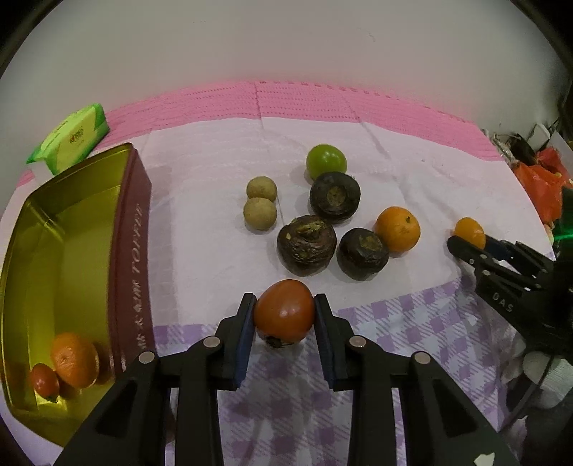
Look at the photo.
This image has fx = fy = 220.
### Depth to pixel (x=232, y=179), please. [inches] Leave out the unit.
7.6

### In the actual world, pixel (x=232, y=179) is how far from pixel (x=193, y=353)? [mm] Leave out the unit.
159

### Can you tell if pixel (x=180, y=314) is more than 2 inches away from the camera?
yes

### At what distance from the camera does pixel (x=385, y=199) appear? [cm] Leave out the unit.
19.6

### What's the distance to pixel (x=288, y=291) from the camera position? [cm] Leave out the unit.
10.7

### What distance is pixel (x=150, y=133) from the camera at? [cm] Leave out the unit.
23.2

